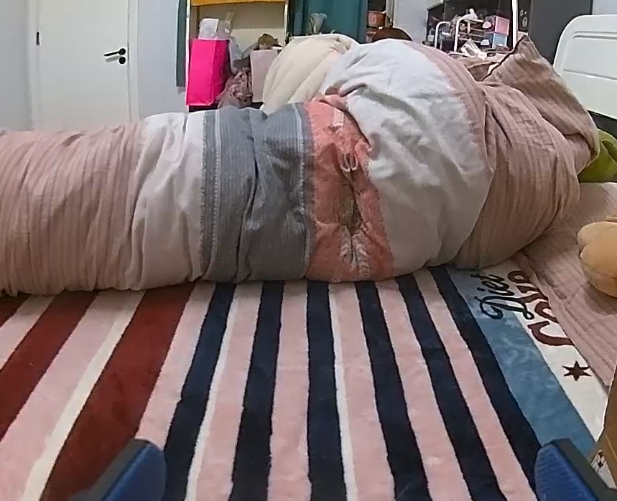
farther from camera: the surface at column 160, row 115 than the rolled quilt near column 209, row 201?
yep
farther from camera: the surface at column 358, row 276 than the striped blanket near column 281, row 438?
yep
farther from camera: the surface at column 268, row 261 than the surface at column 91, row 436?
yep
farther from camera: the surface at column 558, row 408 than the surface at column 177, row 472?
yep
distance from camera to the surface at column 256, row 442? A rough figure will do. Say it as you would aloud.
thirty-eight centimetres
